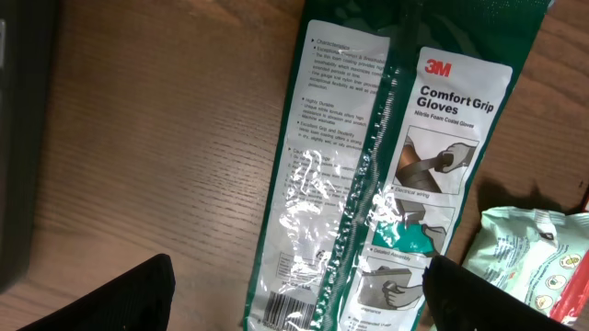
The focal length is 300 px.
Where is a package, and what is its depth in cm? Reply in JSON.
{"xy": [408, 65], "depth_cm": 17.8}
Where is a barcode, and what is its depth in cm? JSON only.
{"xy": [289, 313], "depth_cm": 22.8}
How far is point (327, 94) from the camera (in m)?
0.18
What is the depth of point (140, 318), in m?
0.08
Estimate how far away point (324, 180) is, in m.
0.20
